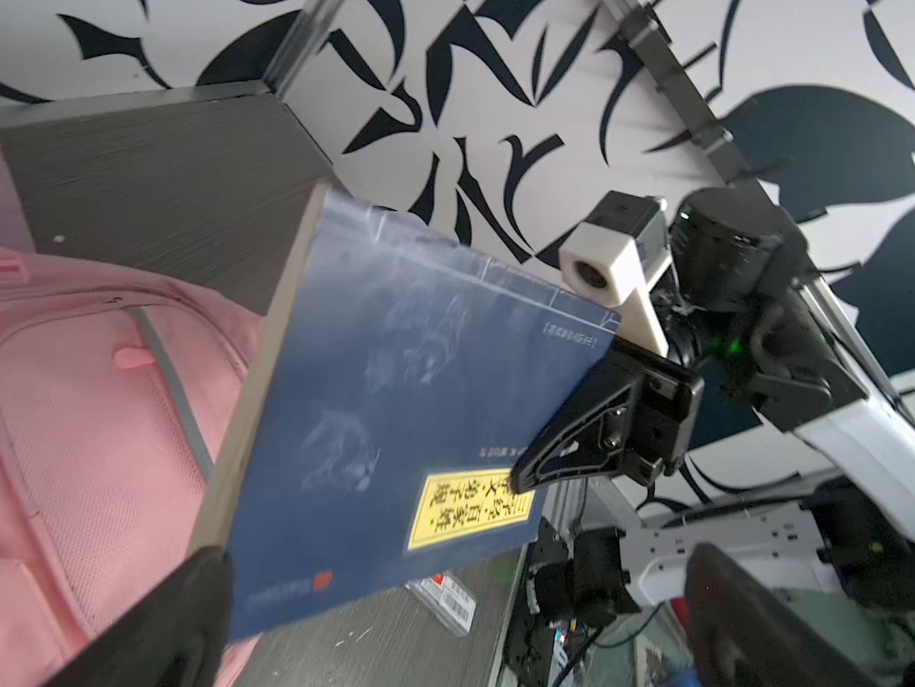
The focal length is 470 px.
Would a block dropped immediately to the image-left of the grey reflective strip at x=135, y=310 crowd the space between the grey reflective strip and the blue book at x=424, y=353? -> no
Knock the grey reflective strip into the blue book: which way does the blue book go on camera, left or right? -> right
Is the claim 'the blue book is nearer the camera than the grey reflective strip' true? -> yes
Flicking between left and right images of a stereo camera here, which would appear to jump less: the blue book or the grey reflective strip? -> the grey reflective strip
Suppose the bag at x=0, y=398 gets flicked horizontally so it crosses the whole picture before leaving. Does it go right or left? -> right
